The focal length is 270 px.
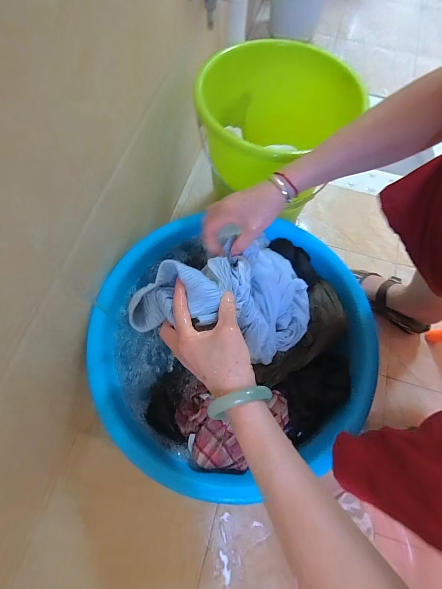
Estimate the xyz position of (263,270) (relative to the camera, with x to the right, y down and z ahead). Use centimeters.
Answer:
(7.3, -4.1, 46.4)

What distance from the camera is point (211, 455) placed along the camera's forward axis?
0.413 m

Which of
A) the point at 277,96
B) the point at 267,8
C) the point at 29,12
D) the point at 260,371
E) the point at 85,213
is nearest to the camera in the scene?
the point at 29,12

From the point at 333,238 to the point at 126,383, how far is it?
0.614 m

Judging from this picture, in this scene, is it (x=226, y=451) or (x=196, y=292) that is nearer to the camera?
(x=196, y=292)

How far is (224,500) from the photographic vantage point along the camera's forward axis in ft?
1.292

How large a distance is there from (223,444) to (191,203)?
0.588 meters

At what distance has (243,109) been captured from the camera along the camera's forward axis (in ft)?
2.132

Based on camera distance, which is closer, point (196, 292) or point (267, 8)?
point (196, 292)

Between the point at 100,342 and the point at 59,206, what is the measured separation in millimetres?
247

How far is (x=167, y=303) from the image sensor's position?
1.058 feet

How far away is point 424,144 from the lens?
1.074 feet

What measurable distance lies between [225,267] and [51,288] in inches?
9.60

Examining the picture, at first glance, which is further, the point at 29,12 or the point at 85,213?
the point at 85,213

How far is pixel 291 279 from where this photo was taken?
0.487 metres

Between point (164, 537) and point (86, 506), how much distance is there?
16.4 cm

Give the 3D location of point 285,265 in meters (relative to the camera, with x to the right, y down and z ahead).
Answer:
(0.120, -0.053, 0.505)

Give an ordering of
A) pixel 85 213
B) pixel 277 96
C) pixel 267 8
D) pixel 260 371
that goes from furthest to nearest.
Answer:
pixel 267 8 → pixel 277 96 → pixel 260 371 → pixel 85 213

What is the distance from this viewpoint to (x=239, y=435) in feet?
0.811

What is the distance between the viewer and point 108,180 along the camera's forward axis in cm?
43.3

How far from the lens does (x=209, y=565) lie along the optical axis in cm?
50.0

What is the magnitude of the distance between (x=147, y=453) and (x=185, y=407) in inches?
3.39

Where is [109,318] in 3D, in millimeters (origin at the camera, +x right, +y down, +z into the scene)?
(-208, 45, 506)
